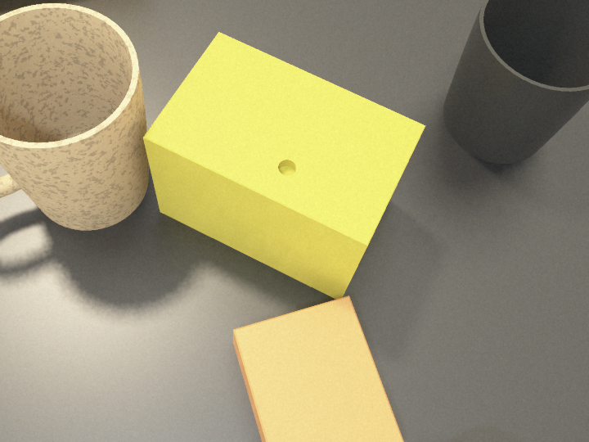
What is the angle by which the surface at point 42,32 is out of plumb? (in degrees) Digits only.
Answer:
2
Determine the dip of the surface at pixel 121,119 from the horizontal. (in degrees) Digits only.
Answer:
90
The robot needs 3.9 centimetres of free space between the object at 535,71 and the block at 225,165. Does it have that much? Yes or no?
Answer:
yes
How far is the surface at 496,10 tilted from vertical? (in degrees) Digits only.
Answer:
3
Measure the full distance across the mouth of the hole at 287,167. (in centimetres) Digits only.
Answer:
0.8
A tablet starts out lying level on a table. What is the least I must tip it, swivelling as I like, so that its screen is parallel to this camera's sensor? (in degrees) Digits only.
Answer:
25
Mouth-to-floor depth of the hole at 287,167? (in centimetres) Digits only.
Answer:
0.6
